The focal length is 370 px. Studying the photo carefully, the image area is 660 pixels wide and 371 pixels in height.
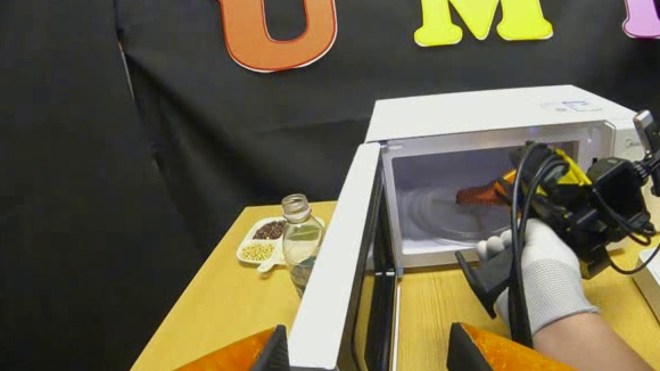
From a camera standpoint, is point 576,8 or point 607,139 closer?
point 607,139

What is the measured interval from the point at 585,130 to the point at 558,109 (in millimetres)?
67

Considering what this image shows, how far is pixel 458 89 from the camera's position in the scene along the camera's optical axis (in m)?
0.77

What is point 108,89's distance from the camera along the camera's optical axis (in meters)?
0.72

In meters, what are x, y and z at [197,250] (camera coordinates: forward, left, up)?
(0.971, 0.379, -0.210)

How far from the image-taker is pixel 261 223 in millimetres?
732

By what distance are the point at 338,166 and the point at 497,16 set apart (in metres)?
0.56

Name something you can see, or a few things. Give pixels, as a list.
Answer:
- microwave (493, 157)

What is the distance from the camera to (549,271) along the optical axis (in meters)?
0.23

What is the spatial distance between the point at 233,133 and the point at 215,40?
0.848 ft

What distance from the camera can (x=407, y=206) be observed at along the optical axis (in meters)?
0.66

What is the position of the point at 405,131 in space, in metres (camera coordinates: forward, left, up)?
(0.456, -0.097, 0.079)

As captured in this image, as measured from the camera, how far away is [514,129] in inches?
15.83

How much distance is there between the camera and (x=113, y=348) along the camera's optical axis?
2.397ft

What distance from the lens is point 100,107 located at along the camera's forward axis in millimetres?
715

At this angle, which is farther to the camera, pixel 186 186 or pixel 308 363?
pixel 186 186

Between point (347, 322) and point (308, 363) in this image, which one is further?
point (347, 322)

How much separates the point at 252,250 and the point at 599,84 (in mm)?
906
